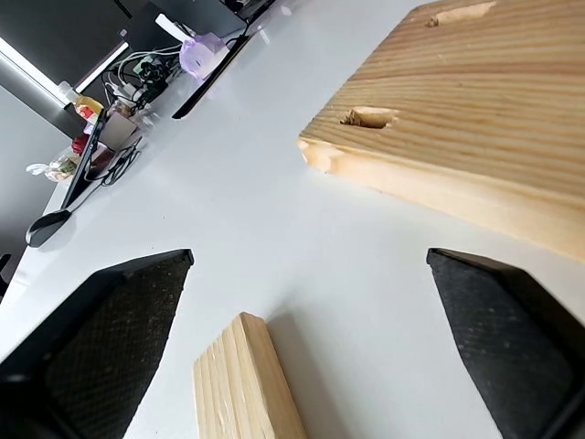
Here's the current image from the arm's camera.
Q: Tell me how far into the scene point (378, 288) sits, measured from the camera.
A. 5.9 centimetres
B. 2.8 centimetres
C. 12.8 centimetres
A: C
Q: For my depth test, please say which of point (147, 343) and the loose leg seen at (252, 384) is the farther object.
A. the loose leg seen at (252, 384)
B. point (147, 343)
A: A
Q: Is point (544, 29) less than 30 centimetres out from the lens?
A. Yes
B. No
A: A
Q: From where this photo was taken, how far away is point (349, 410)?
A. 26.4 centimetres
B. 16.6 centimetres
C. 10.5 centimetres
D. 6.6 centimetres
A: C
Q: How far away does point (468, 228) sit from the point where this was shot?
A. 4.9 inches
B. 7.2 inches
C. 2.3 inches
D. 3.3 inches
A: A
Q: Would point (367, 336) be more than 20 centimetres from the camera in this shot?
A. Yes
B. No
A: B
